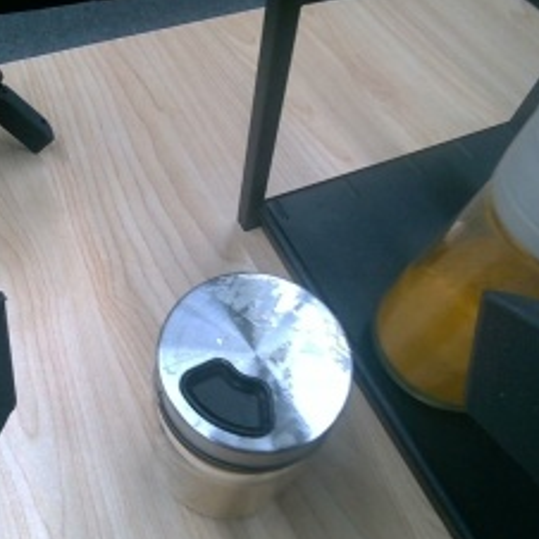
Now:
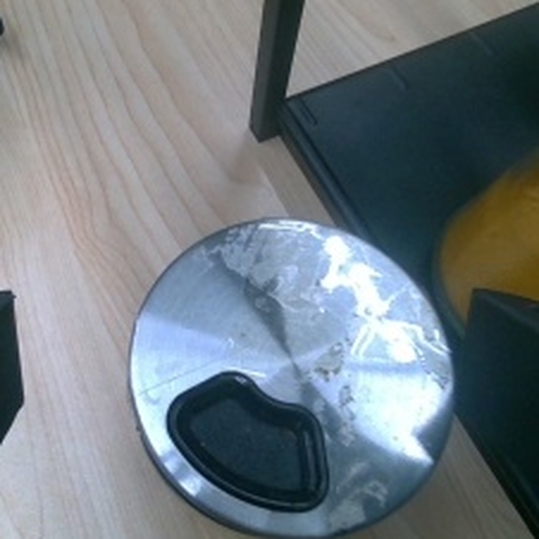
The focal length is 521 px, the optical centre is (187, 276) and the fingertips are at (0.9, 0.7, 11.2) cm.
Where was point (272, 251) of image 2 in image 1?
[246, 290]
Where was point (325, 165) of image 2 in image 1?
[294, 251]
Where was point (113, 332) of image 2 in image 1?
[126, 371]
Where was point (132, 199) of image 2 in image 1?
[144, 269]
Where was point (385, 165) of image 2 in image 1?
[341, 251]
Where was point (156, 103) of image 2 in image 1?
[165, 199]
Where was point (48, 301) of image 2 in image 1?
[76, 345]
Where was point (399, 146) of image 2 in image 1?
[352, 237]
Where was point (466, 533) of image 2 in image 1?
[400, 535]
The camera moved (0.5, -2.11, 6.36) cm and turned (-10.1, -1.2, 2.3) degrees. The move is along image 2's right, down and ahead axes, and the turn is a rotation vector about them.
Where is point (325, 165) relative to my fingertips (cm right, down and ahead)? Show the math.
Same point in image 1: (294, 251)
Lens distortion: small
With the camera's turn undone = (294, 251) rotated by (10.1, 1.2, -2.3) degrees = (305, 152)
Shift in x = 305 - 325 = -20 px
Pixels from centre = 305 - 187 = 118 px
Depth = (focal length * move right - pixels from centre * move ahead) / shift = (521 * 0.5 - 118 * 6.36) / (-20) = (260.5 - 750.48) / (-20) = -489.98 / (-20) = 24.5 cm
Right of the camera = (x - centre x) * depth / focal length = (325 - 187) * 24.5 / 521 = 6.5 cm
Down from the camera = (y - centre y) * depth / focal length = (165 - 276) * 24.5 / 521 = -5.2 cm
Offset = (right, down, depth) - fingertips = (6.5, -5.2, 24.5) - (0.9, 0.7, 11.2) = (5.6, -5.9, 13.3) cm
If I closed now, would that point be between the fingertips? no
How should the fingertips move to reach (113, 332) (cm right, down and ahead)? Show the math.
Same point in image 1: (126, 371)
Lens distortion: small
With the camera's turn undone = (126, 371) rotated by (10.1, 1.2, -2.3) degrees = (140, 280)
Shift in y = 280 - 332 = -52 px
Pixels from centre = 280 - 276 = 4 px
Depth = (focal length * move down - pixels from centre * move ahead) / shift = (521 * (-2.11) - 4 * 6.36) / (-52) = (-1099.31 - 25.44) / (-52) = -1124.75 / (-52) = 21.6 cm
Right of the camera = (x - centre x) * depth / focal length = (113 - 187) * 21.6 / 521 = -3.1 cm
Down from the camera = (y - centre y) * depth / focal length = (332 - 276) * 21.6 / 521 = 2.3 cm
Offset = (right, down, depth) - fingertips = (-3.1, 2.3, 21.6) - (0.9, 0.7, 11.2) = (-4.0, 1.6, 10.4) cm
If I closed now, would that point be between the fingertips? no
